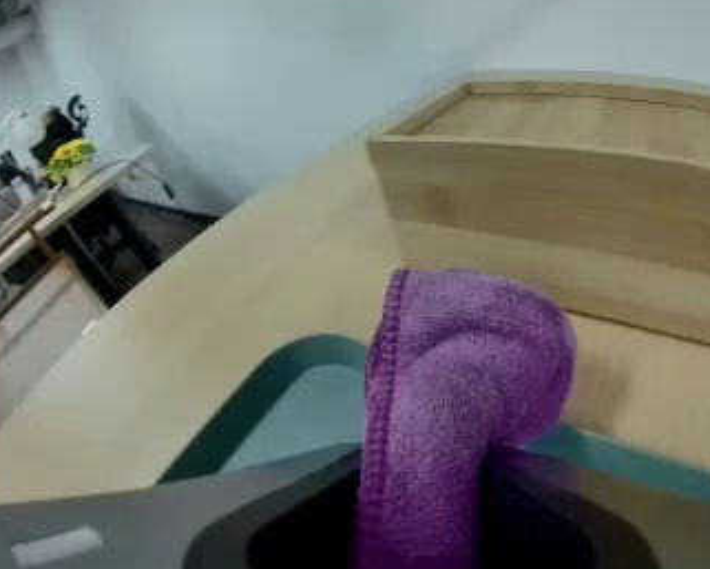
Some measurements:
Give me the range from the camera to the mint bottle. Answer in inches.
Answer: Mint bottle not found.
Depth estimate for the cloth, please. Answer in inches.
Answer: 3.5
